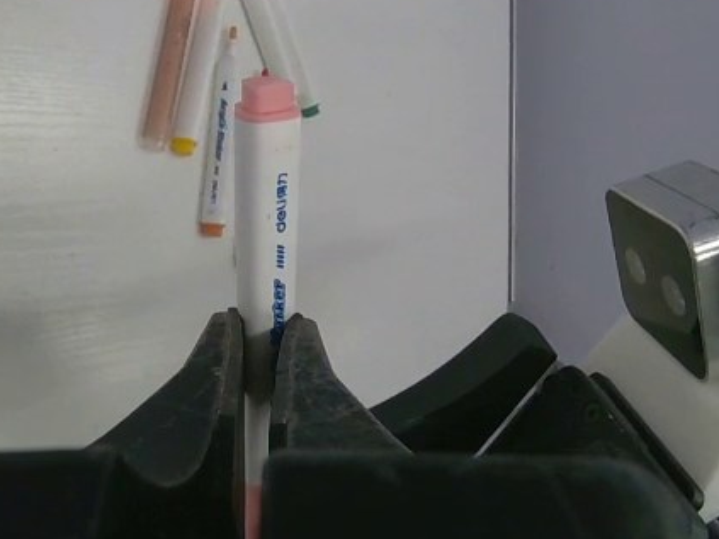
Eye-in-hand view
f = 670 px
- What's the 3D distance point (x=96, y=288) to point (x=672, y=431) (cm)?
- 23.9 cm
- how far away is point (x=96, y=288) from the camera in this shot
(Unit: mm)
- 298 mm
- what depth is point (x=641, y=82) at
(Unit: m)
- 0.616 m
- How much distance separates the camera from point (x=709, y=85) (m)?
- 0.587 m
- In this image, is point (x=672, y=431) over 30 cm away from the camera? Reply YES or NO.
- NO
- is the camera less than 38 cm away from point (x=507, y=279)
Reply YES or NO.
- NO
